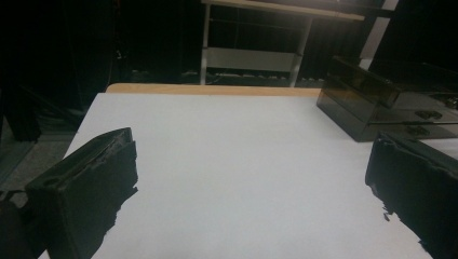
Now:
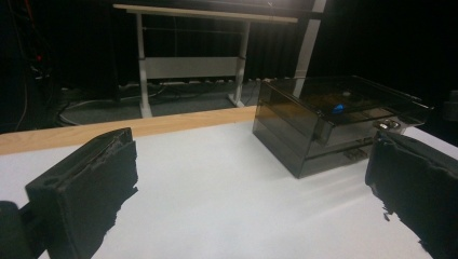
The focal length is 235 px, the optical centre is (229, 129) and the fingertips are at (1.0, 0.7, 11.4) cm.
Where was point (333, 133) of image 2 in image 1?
[399, 98]
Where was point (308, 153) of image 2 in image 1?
[371, 119]
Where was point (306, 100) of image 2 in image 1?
[374, 72]
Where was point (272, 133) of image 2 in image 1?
[337, 103]
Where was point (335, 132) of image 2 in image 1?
[402, 97]
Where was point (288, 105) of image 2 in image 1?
[355, 78]
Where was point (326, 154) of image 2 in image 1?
[388, 124]
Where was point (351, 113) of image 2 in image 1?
[420, 85]
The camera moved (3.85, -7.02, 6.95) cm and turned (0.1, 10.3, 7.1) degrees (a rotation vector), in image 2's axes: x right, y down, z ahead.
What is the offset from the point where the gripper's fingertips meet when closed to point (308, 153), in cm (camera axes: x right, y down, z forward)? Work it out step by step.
Match in image 1: (371, 119)
Lens distortion: small
Without the rotation = (371, 119) rotated by (-0.1, -10.3, -7.1) degrees = (317, 107)
Shift in y = 107 - 153 = -46 px
Pixels from centre = 107 - 129 = -22 px
Depth = (focal length * move down - pixels from centre * move ahead) / shift = (235 * (-7.02) - (-22) * 6.95) / (-46) = (-1649.7 - (-152.9)) / (-46) = -1496.8 / (-46) = 32.5 cm
Right of the camera = (x - centre x) * depth / focal length = (308 - 229) * 32.5 / 235 = 10.9 cm
Down from the camera = (y - centre y) * depth / focal length = (153 - 129) * 32.5 / 235 = 3.3 cm
Offset = (right, down, depth) - fingertips = (10.9, 3.3, 32.5) - (1.0, 0.7, 11.4) = (9.9, 2.6, 21.1) cm
Between the fingers? no
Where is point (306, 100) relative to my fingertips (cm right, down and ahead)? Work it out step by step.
Match in image 1: (374, 72)
Lens distortion: small
Without the rotation = (374, 72) rotated by (-0.1, -10.3, -7.1) degrees = (314, 64)
Shift in y = 64 - 100 = -36 px
Pixels from centre = 64 - 129 = -65 px
Depth = (focal length * move down - pixels from centre * move ahead) / shift = (235 * (-7.02) - (-65) * 6.95) / (-36) = (-1649.7 - (-451.75)) / (-36) = -1197.95 / (-36) = 33.3 cm
Right of the camera = (x - centre x) * depth / focal length = (306 - 229) * 33.3 / 235 = 10.9 cm
Down from the camera = (y - centre y) * depth / focal length = (100 - 129) * 33.3 / 235 = -4.1 cm
Offset = (right, down, depth) - fingertips = (10.9, -4.1, 33.3) - (1.0, 0.7, 11.4) = (9.9, -4.8, 21.9) cm
Between the fingers? no
